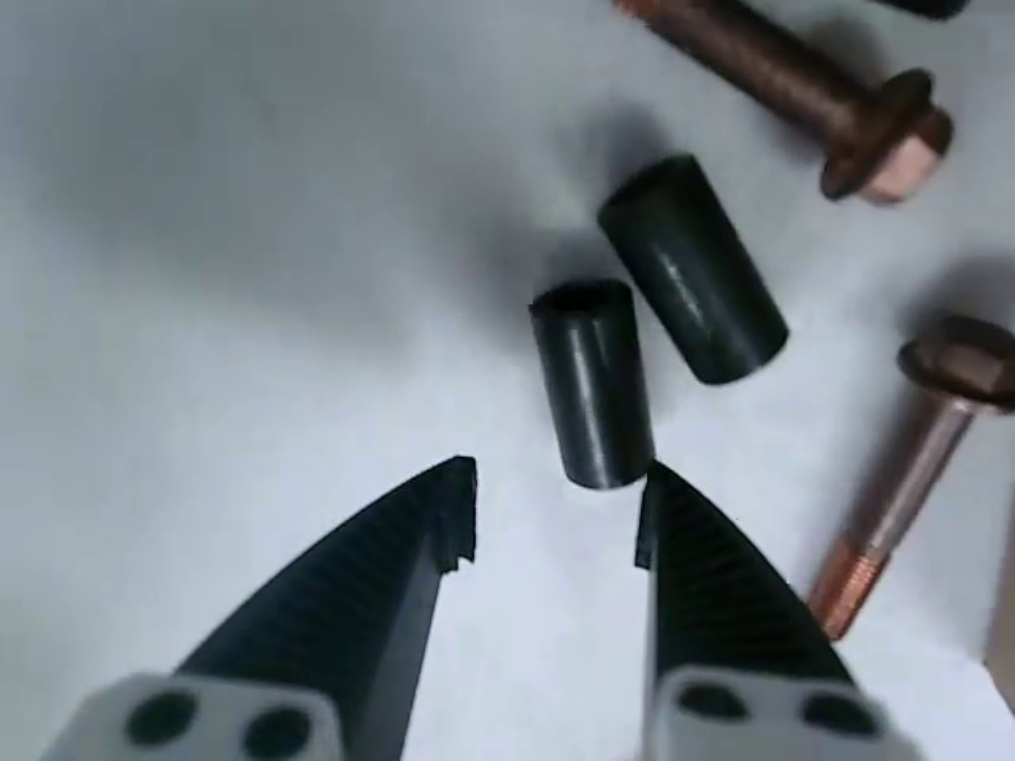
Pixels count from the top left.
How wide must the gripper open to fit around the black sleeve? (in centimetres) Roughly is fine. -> 2
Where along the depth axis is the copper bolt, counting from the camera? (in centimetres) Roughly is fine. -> 10
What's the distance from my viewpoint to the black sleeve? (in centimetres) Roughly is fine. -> 12
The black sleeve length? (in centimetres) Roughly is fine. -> 4
